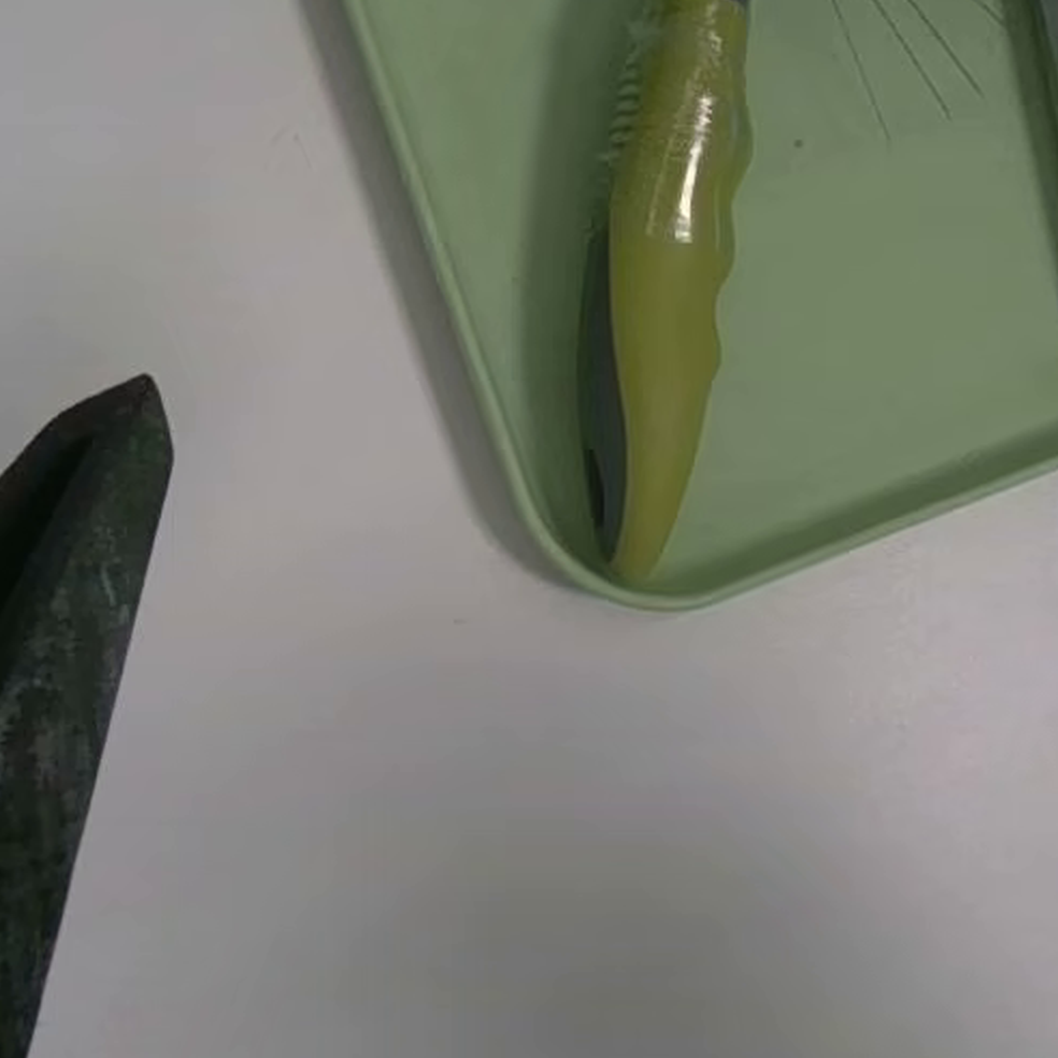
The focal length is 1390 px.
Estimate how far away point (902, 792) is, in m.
0.314
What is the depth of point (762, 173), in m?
0.305
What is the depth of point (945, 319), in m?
0.314
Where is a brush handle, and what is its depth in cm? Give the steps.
Location: (684, 140)
Endpoints: (601, 276), (718, 293)
Size in the image = √((718 - 601)² + (293 - 276)²) = 118 px
Real size ≈ 2.4 cm
Depth = focal length · real size / size in the image = 1390 · 2.4 / 118 = 28.3 cm
